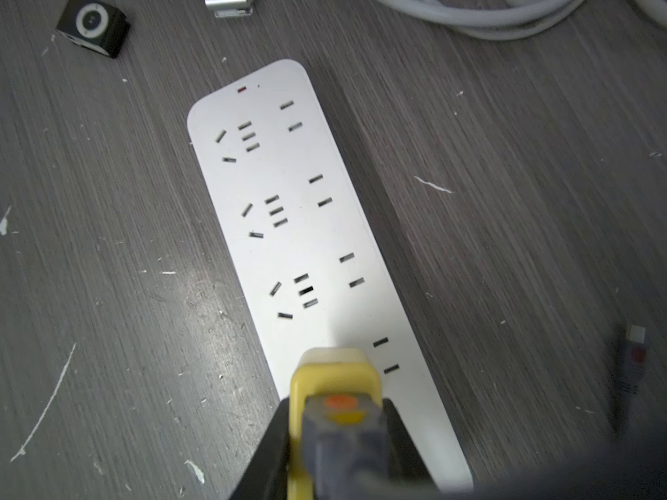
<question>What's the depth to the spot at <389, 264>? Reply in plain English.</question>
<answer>In camera coordinates, the spot at <389, 264> has a depth of 16 centimeters.</answer>
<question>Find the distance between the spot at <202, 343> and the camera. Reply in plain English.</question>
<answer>The range from the camera to the spot at <202, 343> is 17 centimeters.</answer>
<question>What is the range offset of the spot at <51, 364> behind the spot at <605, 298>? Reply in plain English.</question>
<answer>The depth of the spot at <51, 364> exceeds that of the spot at <605, 298> by 3 centimeters.</answer>
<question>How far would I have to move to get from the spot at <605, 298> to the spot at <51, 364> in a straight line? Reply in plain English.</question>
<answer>Straight-line distance, the spot at <605, 298> to the spot at <51, 364>: 33 centimeters.</answer>
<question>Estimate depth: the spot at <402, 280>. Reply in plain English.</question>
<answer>Relative to the camera, the spot at <402, 280> sits at a depth of 16 centimeters.</answer>
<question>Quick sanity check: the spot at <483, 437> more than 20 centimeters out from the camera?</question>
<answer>No</answer>
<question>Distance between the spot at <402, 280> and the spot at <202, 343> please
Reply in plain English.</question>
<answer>The real-world distance between the spot at <402, 280> and the spot at <202, 343> is approximately 13 centimeters.</answer>
